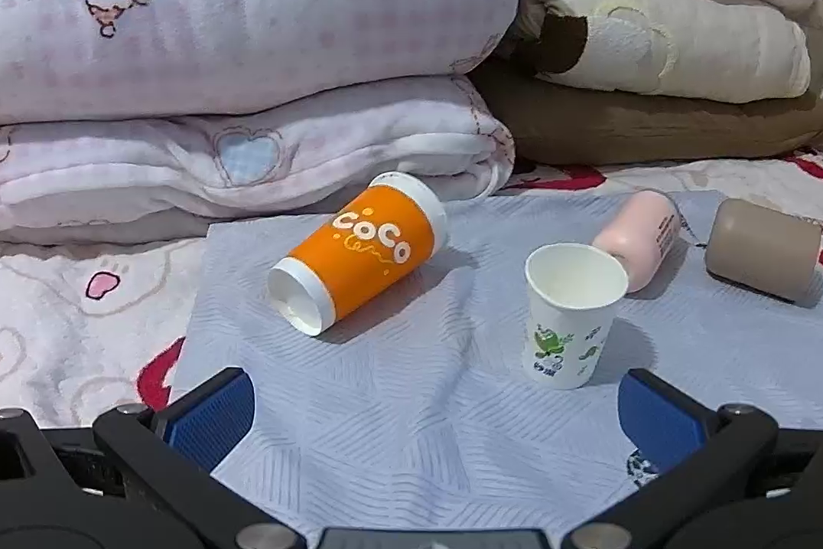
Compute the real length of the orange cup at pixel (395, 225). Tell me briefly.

0.151 m.

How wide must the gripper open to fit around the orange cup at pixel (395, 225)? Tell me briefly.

Something like 0.065 m.

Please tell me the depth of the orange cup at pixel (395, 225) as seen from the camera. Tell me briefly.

Depth: 0.434 m.

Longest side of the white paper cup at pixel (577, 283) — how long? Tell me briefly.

Roughly 0.098 m at its longest.

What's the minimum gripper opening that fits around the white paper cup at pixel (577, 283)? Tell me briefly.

That'd be about 0.052 m.

